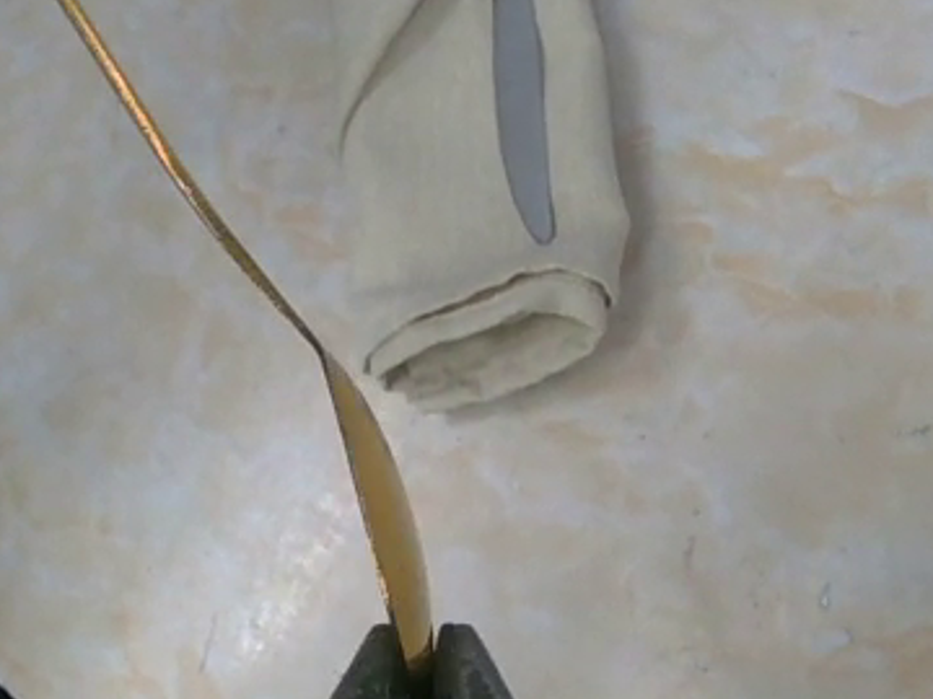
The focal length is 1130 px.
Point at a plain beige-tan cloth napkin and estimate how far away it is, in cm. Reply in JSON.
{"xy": [485, 304], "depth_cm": 31.2}
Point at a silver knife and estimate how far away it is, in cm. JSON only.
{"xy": [517, 34], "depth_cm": 34.0}
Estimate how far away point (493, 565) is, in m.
0.340
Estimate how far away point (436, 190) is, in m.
0.341
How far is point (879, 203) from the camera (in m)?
0.315
